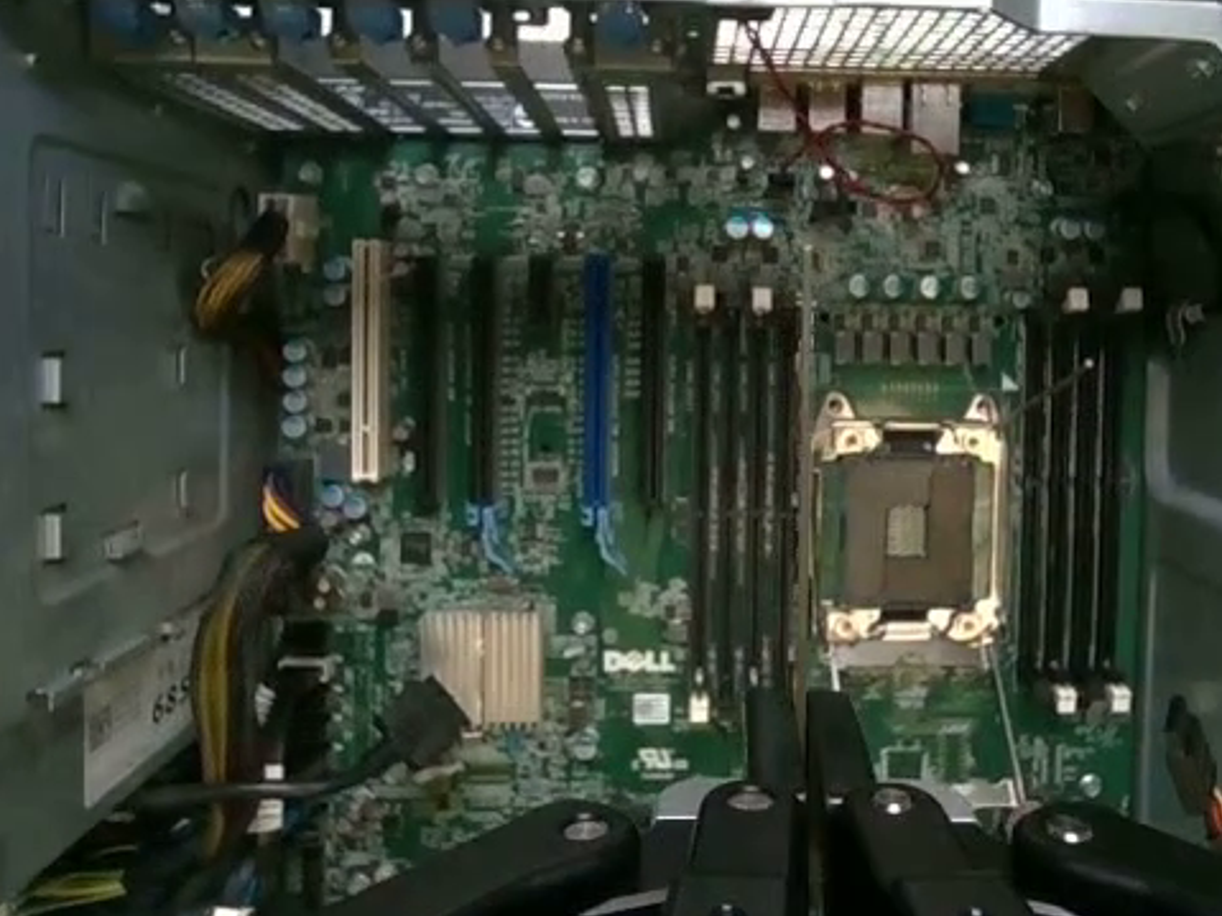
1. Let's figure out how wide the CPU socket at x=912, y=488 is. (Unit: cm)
approximately 7.0 centimeters
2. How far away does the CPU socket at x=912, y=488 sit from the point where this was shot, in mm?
approximately 379 millimeters
